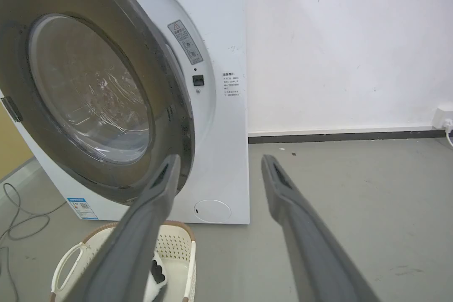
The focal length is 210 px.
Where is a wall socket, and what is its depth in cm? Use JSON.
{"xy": [444, 111], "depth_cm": 86.5}
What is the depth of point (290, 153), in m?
0.99
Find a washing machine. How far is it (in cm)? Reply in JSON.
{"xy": [114, 72], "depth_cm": 46.6}
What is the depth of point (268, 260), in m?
0.58
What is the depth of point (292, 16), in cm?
76.3
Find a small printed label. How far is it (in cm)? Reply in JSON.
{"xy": [230, 79], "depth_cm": 40.2}
